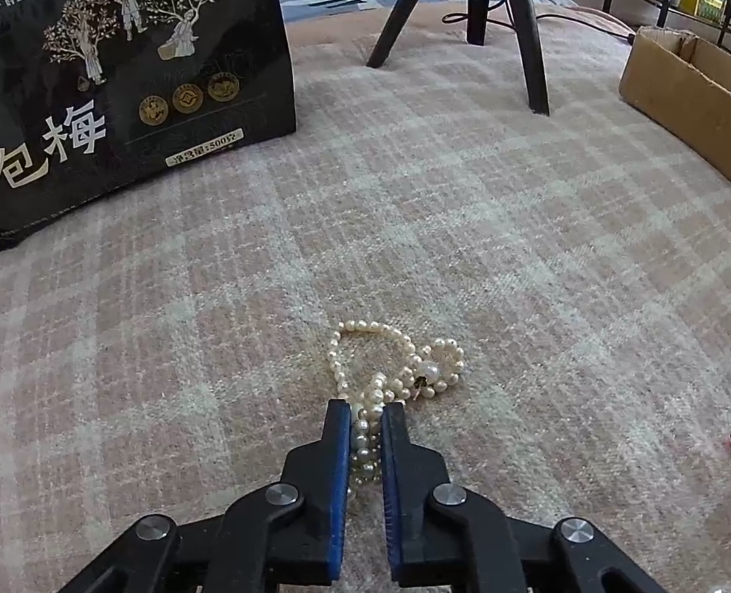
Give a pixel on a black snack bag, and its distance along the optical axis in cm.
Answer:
(105,106), 17.0 cm

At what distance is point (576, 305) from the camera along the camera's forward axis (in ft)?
0.496

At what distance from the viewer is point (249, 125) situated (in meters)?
0.212

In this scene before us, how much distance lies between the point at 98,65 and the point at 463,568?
24.5 cm

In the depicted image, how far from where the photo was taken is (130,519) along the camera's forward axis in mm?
107

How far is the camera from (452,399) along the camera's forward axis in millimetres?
132

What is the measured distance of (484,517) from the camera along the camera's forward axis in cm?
6.9

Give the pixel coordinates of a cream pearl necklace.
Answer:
(401, 355)

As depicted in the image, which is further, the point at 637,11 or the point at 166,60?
the point at 637,11

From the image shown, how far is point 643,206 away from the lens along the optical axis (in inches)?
7.34

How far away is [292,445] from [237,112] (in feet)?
0.565

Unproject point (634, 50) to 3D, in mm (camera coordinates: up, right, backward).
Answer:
(190, 205, -225)

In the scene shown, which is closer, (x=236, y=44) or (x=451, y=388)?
(x=451, y=388)

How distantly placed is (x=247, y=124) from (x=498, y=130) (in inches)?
5.71

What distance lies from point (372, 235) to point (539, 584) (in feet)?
0.472

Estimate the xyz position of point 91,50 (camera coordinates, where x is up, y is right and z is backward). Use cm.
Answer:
(12.5, -13.7, -14.7)

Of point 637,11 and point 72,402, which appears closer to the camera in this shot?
point 72,402

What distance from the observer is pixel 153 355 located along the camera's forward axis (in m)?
0.144

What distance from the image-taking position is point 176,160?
0.678ft
